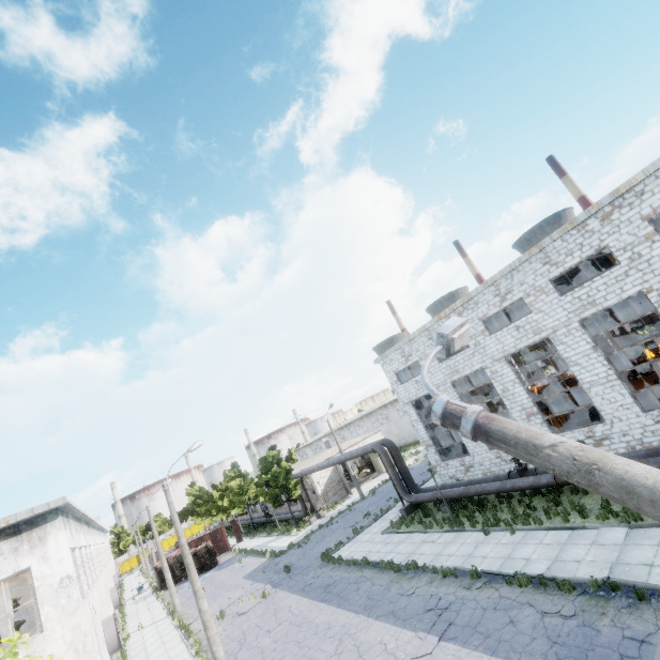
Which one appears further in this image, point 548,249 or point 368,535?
point 368,535

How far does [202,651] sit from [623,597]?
20.7m

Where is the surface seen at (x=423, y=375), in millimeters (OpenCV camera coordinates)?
(1018, 511, 3712)

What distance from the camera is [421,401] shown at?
96.2ft

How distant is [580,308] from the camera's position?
1719 cm

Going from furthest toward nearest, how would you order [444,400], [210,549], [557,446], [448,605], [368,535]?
[210,549], [368,535], [448,605], [444,400], [557,446]

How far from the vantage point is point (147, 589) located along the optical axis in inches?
1782

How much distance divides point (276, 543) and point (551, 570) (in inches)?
1194

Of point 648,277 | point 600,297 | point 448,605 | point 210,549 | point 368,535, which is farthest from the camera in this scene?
point 210,549

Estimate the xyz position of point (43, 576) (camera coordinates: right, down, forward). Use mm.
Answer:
(-12420, 10708, 14853)

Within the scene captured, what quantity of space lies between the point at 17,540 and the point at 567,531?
75.9ft

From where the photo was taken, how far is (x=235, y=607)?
74.9ft

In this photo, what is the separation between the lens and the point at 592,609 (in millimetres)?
9272

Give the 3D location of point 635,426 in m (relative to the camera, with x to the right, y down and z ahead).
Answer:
(14.86, 4.71, 16.31)

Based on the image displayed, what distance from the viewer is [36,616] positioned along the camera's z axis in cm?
2221

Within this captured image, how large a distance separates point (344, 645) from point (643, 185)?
22.5 metres

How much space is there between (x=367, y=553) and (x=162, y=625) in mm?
19460

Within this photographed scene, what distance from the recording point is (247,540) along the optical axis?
1770 inches

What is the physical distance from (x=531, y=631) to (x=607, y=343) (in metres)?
29.9

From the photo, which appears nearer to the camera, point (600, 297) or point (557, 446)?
point (557, 446)

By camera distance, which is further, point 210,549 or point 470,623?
point 210,549

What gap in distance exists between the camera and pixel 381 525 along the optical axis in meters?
24.7

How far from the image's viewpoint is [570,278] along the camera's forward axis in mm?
32838
